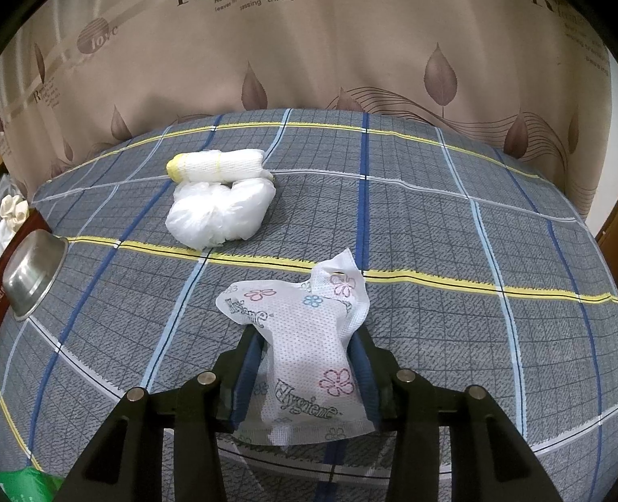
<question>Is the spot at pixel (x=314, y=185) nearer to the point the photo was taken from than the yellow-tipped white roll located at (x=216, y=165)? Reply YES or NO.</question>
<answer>NO</answer>
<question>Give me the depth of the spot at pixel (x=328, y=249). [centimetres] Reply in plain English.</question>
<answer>That's 16.1 centimetres.</answer>
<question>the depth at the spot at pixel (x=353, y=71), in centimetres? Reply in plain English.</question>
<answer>I'd say 27.1 centimetres.</answer>
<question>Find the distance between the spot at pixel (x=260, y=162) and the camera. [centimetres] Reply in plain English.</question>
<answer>16.1 centimetres or so.</answer>
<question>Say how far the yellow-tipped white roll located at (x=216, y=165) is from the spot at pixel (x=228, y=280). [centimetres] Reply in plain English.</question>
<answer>Looks like 7.9 centimetres.</answer>
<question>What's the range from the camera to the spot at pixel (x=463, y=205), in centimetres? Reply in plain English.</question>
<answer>19.2 centimetres.</answer>
